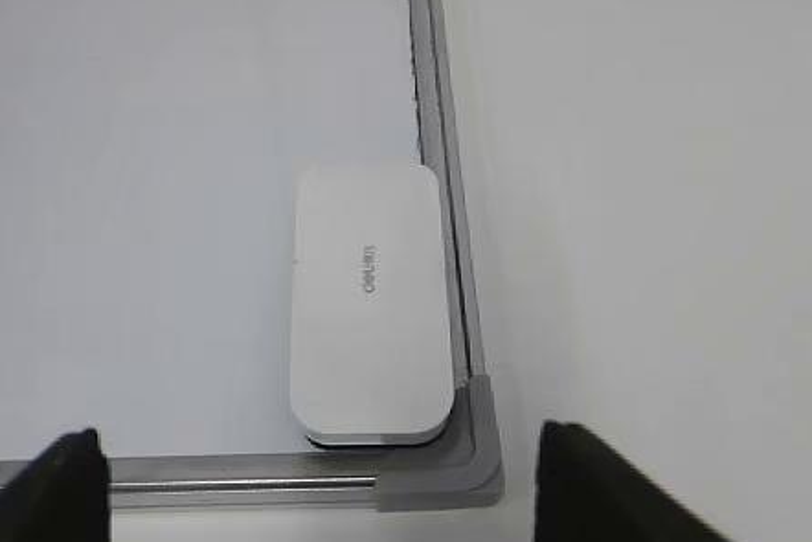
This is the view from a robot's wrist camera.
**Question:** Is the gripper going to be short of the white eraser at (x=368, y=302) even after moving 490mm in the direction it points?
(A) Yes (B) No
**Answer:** (B)

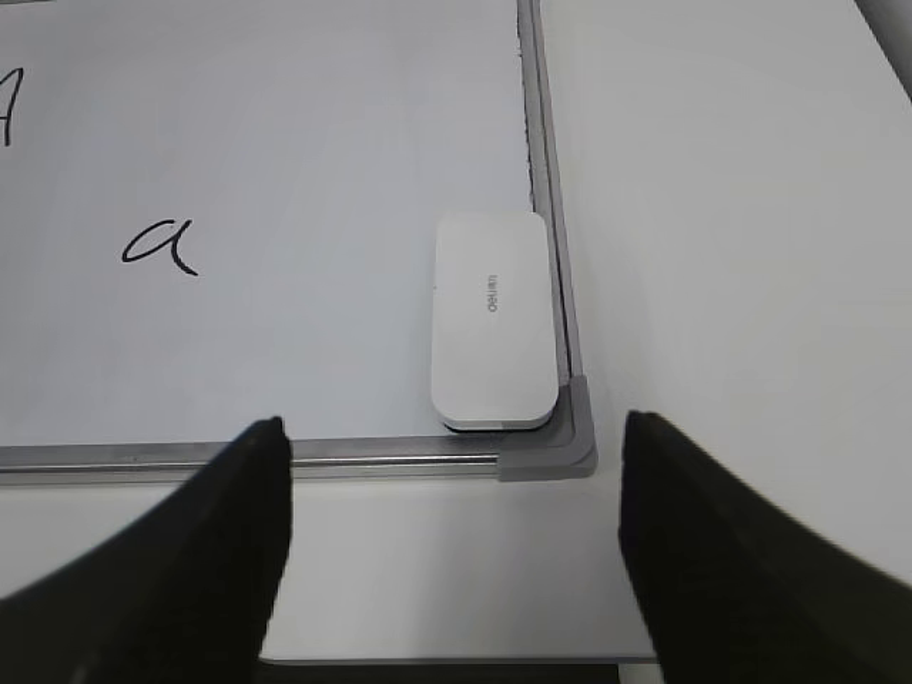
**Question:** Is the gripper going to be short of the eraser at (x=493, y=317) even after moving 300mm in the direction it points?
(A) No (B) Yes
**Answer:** (A)

